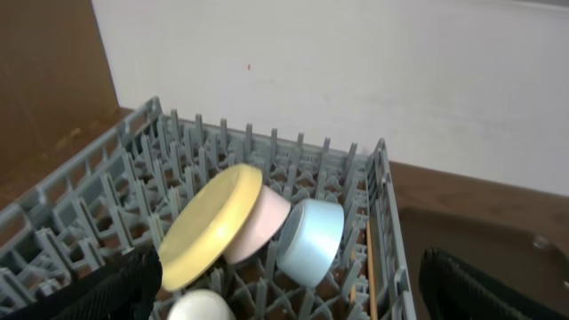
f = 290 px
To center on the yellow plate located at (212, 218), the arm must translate left.
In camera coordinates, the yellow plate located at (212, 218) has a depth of 321 mm.
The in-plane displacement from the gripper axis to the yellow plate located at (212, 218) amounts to 83 mm left and 127 mm down.
